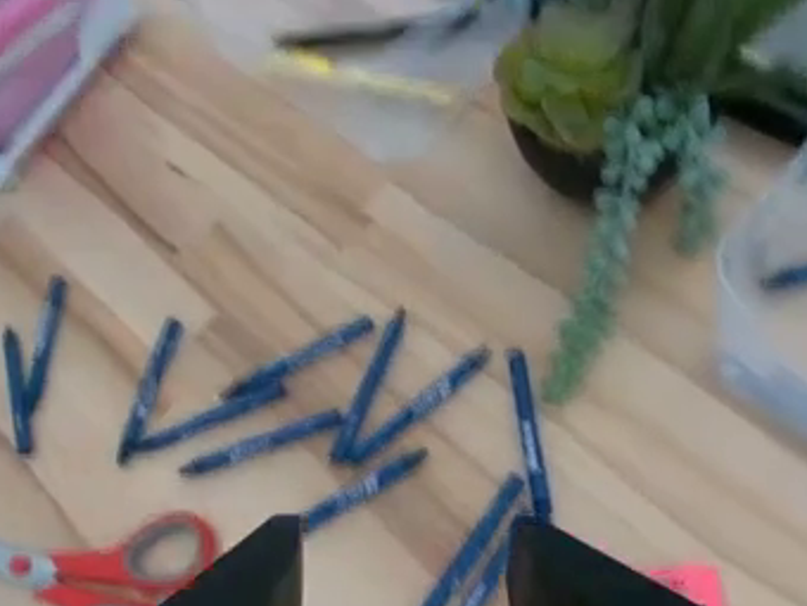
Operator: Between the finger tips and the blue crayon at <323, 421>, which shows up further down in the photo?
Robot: the finger tips
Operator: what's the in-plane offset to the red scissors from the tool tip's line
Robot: 13.4cm left; 15.7cm down
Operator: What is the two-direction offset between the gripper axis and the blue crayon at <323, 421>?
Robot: 1.8cm left; 8.3cm down
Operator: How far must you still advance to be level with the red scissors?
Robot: approximately 23.1cm
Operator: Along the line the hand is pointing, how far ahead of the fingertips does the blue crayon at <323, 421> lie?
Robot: approximately 26.3cm
